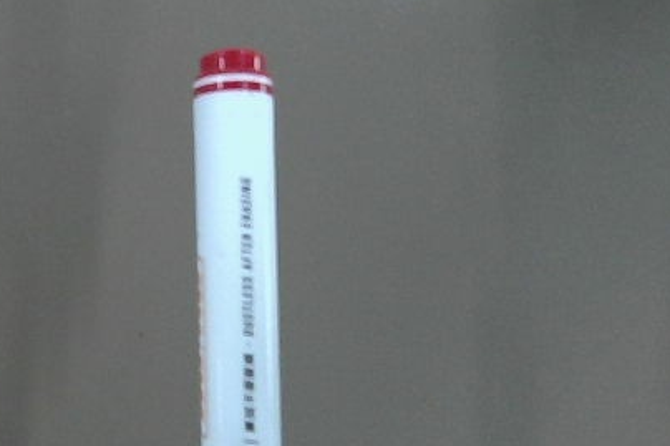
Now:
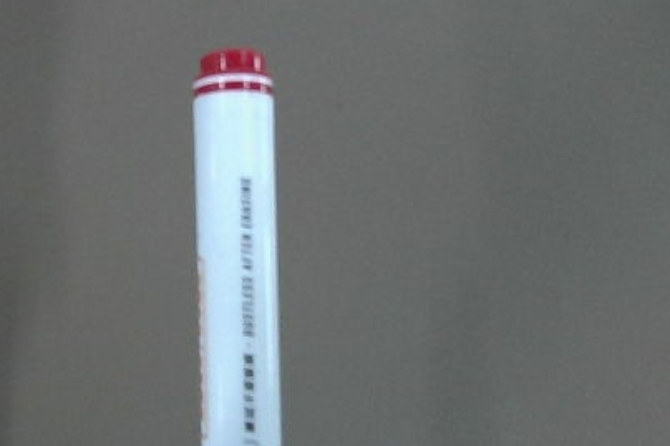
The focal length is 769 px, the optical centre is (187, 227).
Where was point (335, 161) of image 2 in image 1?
[136, 391]
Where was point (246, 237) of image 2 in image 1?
moved
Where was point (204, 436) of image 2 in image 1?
moved
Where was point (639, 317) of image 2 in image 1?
out of view
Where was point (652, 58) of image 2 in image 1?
[469, 274]
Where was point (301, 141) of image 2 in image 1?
[99, 372]
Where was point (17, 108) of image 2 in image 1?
out of view
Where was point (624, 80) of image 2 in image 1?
[439, 297]
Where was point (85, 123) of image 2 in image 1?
out of view
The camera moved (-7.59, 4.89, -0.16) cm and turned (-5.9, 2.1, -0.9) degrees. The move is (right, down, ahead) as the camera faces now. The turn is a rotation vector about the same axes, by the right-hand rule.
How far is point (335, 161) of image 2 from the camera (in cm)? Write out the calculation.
Match in image 1: (136, 391)
Lens distortion: small
Without the rotation = (136, 391) rotated by (5.9, -2.1, 0.9) degrees = (107, 309)
Shift in x = 107 - 335 = -228 px
Pixels from centre = 107 - 187 = -80 px
Depth = (focal length * move right - pixels from centre * move ahead) / shift = (769 * (-7.59) - (-80) * (-0.16)) / (-228) = (-5836.71 - 12.8) / (-228) = -5849.51 / (-228) = 25.7 cm
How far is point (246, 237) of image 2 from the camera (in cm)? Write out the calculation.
Match in image 1: it moved, so can't triangulate
Depth by eye ≈ 12.9 cm
